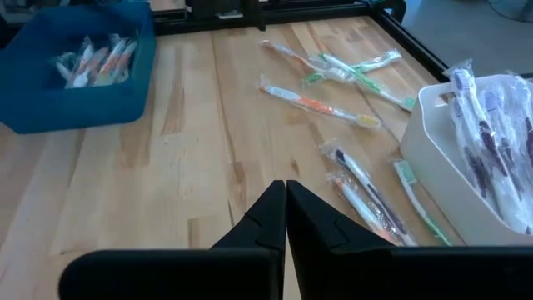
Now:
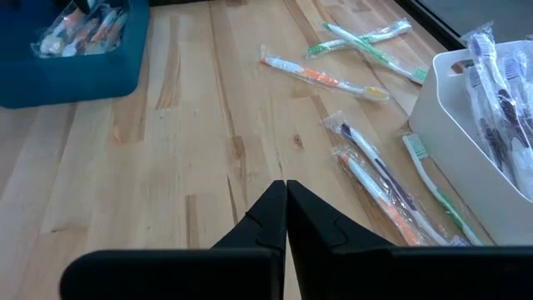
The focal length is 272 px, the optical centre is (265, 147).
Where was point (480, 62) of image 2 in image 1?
[461, 95]
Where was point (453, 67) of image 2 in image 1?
[441, 96]
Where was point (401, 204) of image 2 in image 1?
[392, 228]
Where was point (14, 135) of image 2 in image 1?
[26, 160]
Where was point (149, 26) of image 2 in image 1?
[155, 55]
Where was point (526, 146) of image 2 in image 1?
[505, 174]
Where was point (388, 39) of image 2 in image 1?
[380, 68]
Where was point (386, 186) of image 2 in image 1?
[377, 211]
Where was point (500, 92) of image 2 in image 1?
[480, 124]
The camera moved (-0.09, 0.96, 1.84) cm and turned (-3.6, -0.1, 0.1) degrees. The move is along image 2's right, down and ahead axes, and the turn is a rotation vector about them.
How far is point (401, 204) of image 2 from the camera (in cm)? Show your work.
Same point in image 1: (392, 228)
Lens distortion: small
Corrected for the turn = (392, 228) rotated by (3.6, 0.1, -0.1) degrees = (391, 210)
Disparity in x = 391 − 401 = -10 px
Pixels from centre = 391 − 265 = 126 px
Depth = (focal length × move right − pixels from centre × move ahead) / disparity = (272 × (-0.09) − 126 × 1.84) / (-10) = (-24.48 − 231.84) / (-10) = -256.32 / (-10) = 25.6 cm
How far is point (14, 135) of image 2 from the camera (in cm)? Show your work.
Same point in image 1: (26, 160)
Lens distortion: small
Corrected for the turn = (26, 160) rotated by (3.6, 0.1, -0.1) degrees = (27, 143)
Disparity in x = 27 − 14 = 13 px
Pixels from centre = 27 − 265 = -238 px
Depth = (focal length × move right − pixels from centre × move ahead) / disparity = (272 × (-0.09) − (-238) × 1.84) / 13 = (-24.48 − (-437.92)) / 13 = 413.44 / 13 = 31.8 cm
